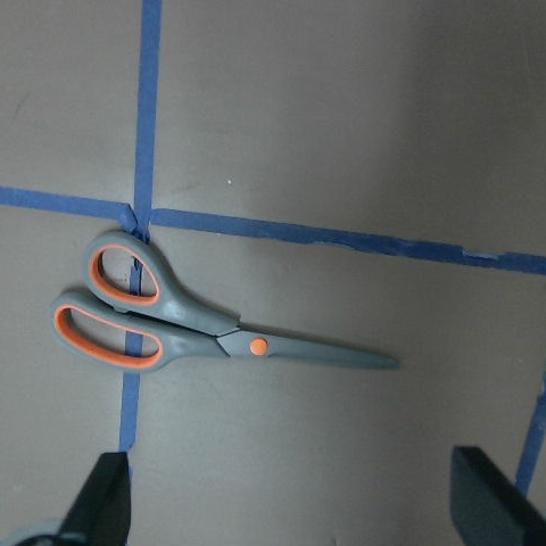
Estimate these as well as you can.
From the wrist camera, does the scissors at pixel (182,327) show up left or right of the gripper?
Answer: Left
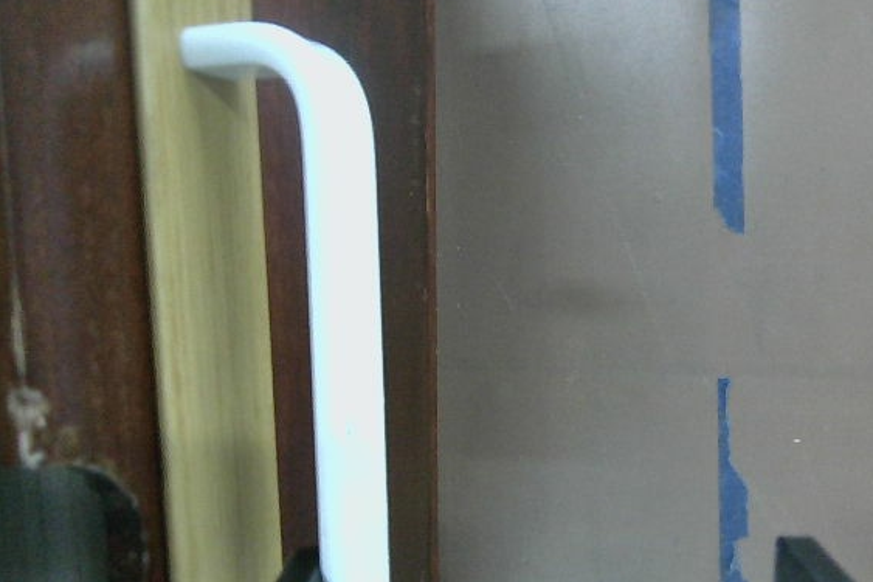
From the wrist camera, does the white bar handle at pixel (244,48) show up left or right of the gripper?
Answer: Left
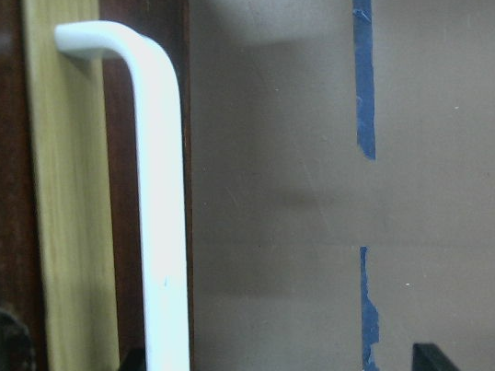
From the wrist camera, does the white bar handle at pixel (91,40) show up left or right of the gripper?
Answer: Left
